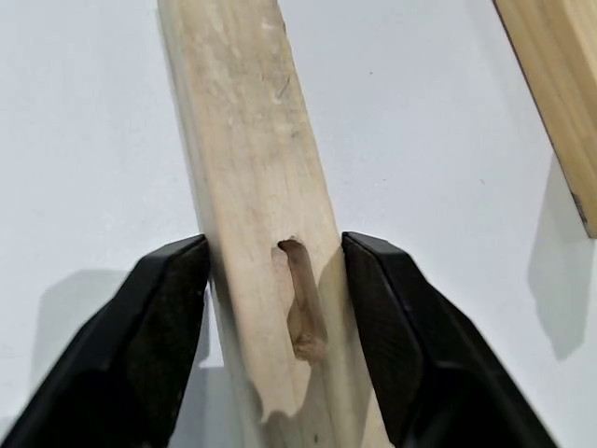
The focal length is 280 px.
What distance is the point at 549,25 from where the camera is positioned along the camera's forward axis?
15.0cm

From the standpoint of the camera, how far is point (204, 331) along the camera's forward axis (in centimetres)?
9.3

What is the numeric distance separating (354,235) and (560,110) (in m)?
0.157

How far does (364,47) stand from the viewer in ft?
0.438

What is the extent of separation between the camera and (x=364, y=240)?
3.42 inches

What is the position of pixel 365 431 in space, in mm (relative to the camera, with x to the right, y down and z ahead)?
(21, 57, 82)

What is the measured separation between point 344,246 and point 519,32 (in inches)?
7.07

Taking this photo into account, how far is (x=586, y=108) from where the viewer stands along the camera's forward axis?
5.73 inches

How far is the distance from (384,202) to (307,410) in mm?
84

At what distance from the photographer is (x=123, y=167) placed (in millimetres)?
98

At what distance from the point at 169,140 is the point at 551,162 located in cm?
19.3

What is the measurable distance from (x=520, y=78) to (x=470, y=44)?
36 millimetres

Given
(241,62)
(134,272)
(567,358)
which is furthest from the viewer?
(567,358)

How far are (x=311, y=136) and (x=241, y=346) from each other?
0.070m

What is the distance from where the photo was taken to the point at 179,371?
0.072 m

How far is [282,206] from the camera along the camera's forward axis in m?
0.088

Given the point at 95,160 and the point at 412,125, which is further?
the point at 412,125

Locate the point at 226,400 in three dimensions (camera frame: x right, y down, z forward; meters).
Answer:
(-0.022, 0.053, 0.090)

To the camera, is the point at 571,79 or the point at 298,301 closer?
the point at 298,301

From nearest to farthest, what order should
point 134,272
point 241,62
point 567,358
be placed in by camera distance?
point 134,272 < point 241,62 < point 567,358

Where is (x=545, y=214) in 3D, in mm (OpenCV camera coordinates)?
(131, -10, 147)

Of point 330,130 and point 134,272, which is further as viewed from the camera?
point 330,130

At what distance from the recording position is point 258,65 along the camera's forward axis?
0.321ft
